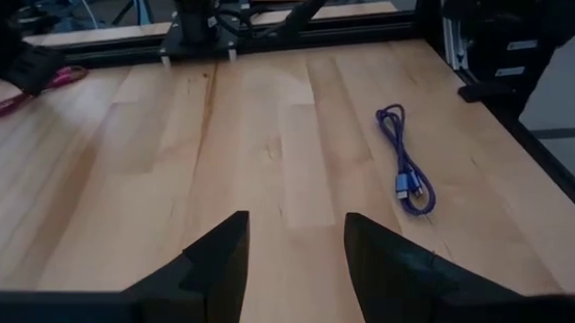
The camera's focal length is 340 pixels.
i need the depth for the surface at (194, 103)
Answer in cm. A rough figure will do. 45cm
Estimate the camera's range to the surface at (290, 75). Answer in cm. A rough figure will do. 49cm
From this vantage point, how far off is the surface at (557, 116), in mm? 1494mm
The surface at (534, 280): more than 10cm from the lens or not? yes
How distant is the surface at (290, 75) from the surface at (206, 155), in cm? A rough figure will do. 20cm
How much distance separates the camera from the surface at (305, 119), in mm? 408mm
